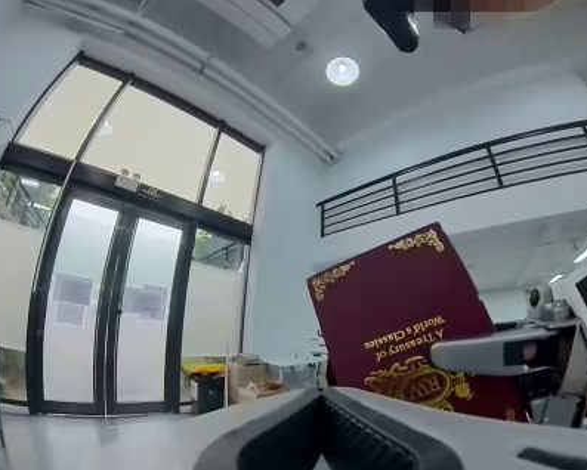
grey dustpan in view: NO
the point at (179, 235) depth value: 2.86 m
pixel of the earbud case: not in frame
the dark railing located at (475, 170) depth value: 2.60 m
